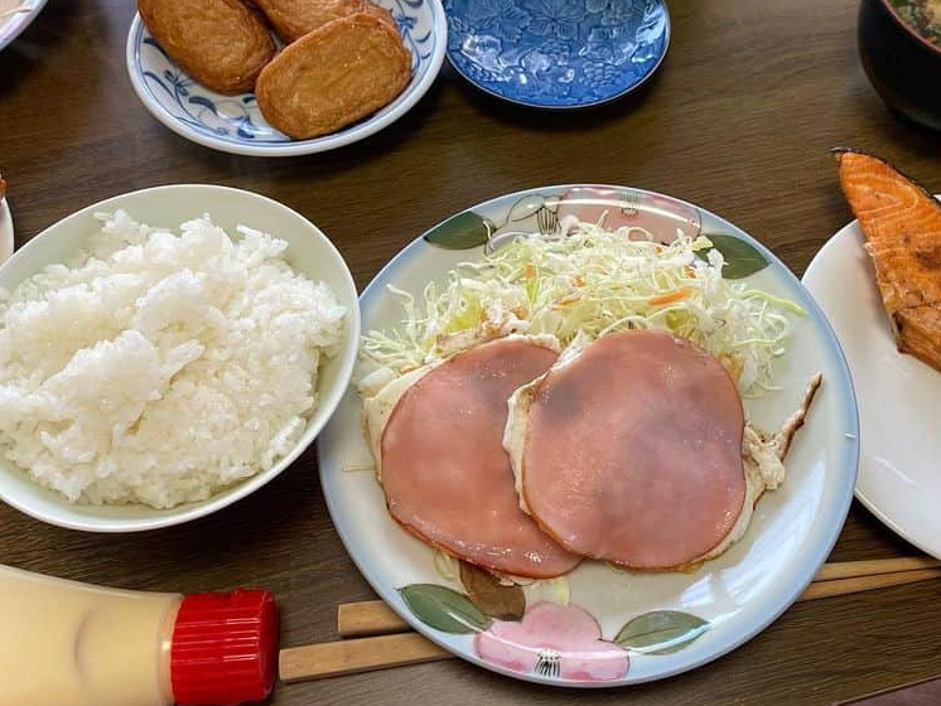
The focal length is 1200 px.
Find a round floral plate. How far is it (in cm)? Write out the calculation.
Pixel: (599, 594)
Endpoints: (358, 565), (853, 402)
Apparent size = √((853 - 358)² + (565 - 402)²) = 521 px
Actual size ≈ 21.4 cm
Depth = focal length · actual size / apparent size = 1200 · 21.4 / 521 = 49.3 cm
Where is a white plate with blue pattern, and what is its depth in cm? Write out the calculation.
Pixel: (245, 114)
Endpoints: (158, 119), (444, 13)
Apparent size = √((444 - 158)² + (119 - 13)²) = 305 px
Actual size ≈ 16.0 cm
Depth = focal length · actual size / apparent size = 1200 · 16.0 / 305 = 63.0 cm
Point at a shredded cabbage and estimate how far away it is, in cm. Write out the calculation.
Pixel: (593, 301)
Endpoints: (368, 334), (801, 309)
Apparent size = √((801 - 368)² + (334 - 309)²) = 434 px
Actual size ≈ 20.3 cm
Depth = focal length · actual size / apparent size = 1200 · 20.3 / 434 = 56.1 cm
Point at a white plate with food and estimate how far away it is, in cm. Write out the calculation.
Pixel: (592, 435)
Endpoints: (318, 451), (853, 426)
Apparent size = √((853 - 318)² + (451 - 426)²) = 536 px
Actual size ≈ 22.9 cm
Depth = focal length · actual size / apparent size = 1200 · 22.9 / 536 = 51.3 cm
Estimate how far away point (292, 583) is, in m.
0.504
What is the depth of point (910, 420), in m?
0.559
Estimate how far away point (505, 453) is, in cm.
50.8
